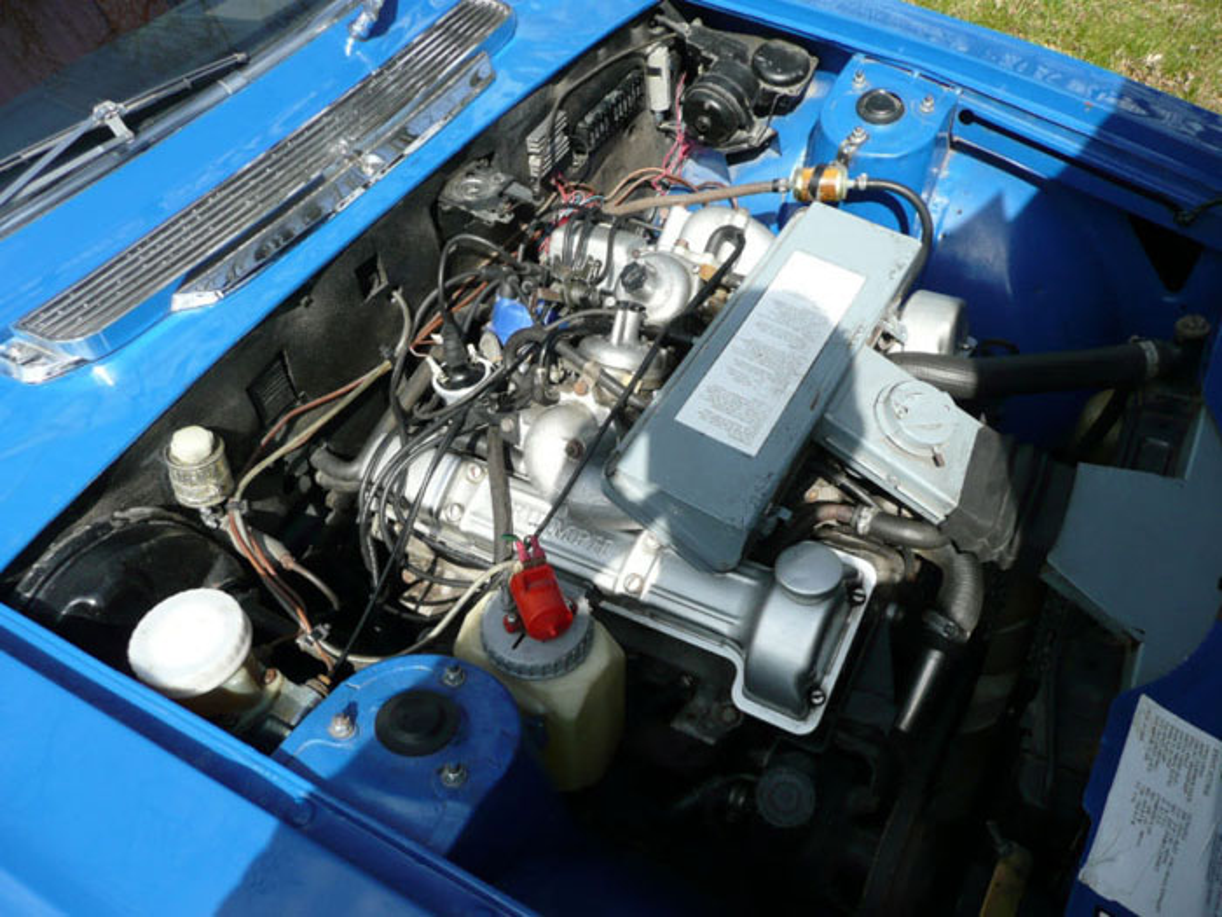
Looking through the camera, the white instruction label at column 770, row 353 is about 45 inches away.
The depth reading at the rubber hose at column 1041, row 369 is 48 inches.
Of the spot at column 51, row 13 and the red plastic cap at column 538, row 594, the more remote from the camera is the spot at column 51, row 13.
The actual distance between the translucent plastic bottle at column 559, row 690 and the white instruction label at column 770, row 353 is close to 13 inches.
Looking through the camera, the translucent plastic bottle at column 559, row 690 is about 43 inches away.
